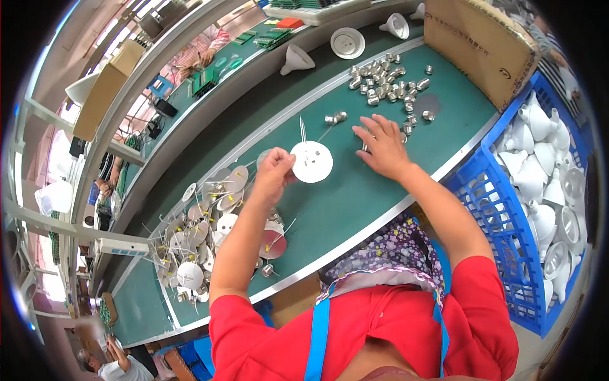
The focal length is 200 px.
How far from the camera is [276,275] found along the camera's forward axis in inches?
16.89

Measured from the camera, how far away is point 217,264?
0.299 m

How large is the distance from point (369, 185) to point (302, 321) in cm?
33.2

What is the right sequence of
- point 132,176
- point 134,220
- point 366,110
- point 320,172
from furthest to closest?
1. point 132,176
2. point 134,220
3. point 366,110
4. point 320,172

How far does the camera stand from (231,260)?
11.62 inches

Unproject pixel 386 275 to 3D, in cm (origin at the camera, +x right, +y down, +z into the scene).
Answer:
(13.5, 12.5, 28.2)

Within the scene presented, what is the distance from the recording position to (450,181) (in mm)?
477

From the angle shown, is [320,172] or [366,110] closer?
[320,172]

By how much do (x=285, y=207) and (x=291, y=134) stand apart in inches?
8.28

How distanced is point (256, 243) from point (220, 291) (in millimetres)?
109

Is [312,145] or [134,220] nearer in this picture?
[312,145]

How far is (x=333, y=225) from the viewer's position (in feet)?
1.462

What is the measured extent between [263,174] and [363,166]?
9.53 inches

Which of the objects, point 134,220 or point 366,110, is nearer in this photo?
point 366,110

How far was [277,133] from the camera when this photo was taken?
53.3cm

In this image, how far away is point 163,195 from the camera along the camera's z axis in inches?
30.34

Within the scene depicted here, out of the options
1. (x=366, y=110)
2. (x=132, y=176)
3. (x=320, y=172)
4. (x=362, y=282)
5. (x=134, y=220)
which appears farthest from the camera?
(x=132, y=176)

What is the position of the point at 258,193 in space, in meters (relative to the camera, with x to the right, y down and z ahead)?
(-0.077, -0.010, 0.329)

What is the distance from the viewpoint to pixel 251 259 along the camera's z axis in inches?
12.97

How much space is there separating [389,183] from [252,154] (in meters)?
0.381

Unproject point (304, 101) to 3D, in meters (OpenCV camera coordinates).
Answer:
(0.002, -0.288, 0.524)

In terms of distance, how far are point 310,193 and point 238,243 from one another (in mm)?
216

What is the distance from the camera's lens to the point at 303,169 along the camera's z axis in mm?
359
